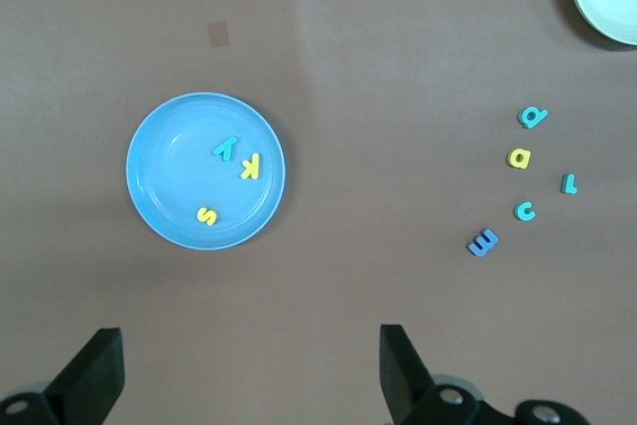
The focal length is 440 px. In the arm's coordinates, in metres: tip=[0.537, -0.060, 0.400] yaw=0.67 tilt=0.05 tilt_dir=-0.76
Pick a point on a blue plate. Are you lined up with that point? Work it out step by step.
Blue plate: pixel (185, 170)
Where the gripper would land: (270, 175)
Error right in the picture ≈ -0.109 m
Error up in the picture ≈ 0.009 m
Picture right, in the arm's axes = (cos(yaw), sin(yaw)) = (cos(0.67), sin(0.67)) = (0.784, 0.621)
Picture up, in the arm's axes = (-sin(yaw), cos(yaw)) = (-0.621, 0.784)
Move = error right · picture right + error up · picture up = -0.109 · (0.784, 0.621) + 0.009 · (-0.621, 0.784) = (-0.091, -0.061) m
New position = tip + move = (0.537, -0.060) + (-0.091, -0.061) = (0.446, -0.121) m
Distance to move = √((-0.091)² + (-0.061)²) = 0.110 m
Lined up (within 0.02 m)? 0.110 ≥ 0.02, so no
